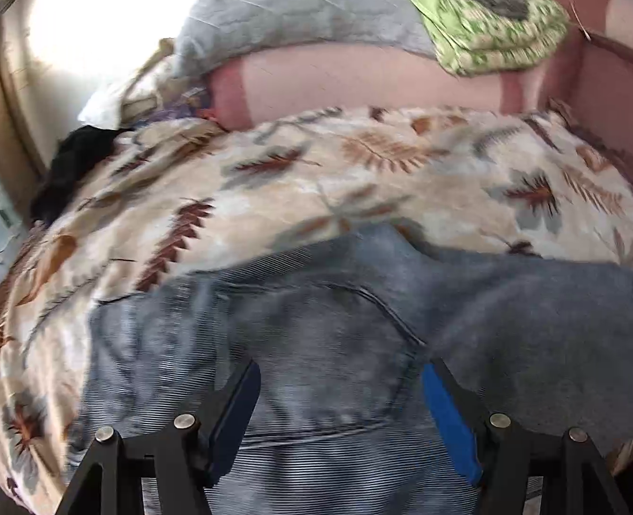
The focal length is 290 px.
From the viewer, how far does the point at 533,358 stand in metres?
0.16

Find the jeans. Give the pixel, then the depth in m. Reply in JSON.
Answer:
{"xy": [340, 365], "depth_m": 0.164}

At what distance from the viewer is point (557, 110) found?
497 mm

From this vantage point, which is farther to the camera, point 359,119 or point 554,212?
point 359,119

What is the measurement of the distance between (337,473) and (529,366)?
149 millimetres

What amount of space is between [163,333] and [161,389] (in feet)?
0.14

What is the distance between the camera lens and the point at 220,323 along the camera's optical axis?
0.17m

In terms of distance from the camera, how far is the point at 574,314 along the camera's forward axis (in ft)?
0.58

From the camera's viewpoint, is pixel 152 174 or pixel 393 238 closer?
pixel 393 238

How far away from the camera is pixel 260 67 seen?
554 mm

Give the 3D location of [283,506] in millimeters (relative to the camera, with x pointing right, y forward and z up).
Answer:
(-20, 106, -122)

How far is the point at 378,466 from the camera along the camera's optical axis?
0.12 metres

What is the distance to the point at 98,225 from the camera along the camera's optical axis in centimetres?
38.6

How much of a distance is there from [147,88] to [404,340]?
0.75m

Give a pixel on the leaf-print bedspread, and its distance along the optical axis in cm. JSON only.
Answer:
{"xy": [293, 175], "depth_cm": 39.1}

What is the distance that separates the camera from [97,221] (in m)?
0.39

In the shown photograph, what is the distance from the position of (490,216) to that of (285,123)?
17.31 inches

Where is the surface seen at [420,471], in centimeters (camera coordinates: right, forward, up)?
(5.3, 11.4, -11.0)

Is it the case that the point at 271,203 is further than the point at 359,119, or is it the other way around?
the point at 359,119
